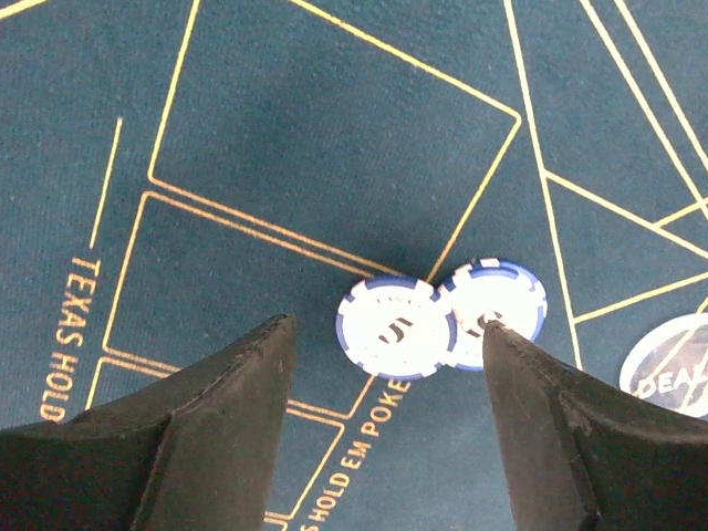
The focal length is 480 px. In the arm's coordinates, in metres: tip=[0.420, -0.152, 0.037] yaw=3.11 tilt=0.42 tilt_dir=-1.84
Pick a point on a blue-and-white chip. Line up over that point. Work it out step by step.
Blue-and-white chip: at (394, 323)
Spot straight below the gripper: (384, 317)
Error right in the image ~ 0.003 m
Error up in the image ~ -0.002 m
Image right, in the arm's axes = (cos(yaw), sin(yaw)) = (cos(3.11), sin(3.11)) = (-1.000, 0.032)
Image up, in the arm's axes = (-sin(yaw), cos(yaw)) = (-0.032, -1.000)
Move = error right * image right + error up * image up = 0.003 * (-1.000, 0.032) + (-0.002) * (-0.032, -1.000) = (-0.003, 0.002) m
New position = tip + move = (0.420, -0.152) + (-0.003, 0.002) = (0.417, -0.150) m
Length of the move = sqrt((-0.003)**2 + 0.002**2) = 0.004 m
Lined up to begin with (within 0.02 m)? 0.004 < 0.02, so yes
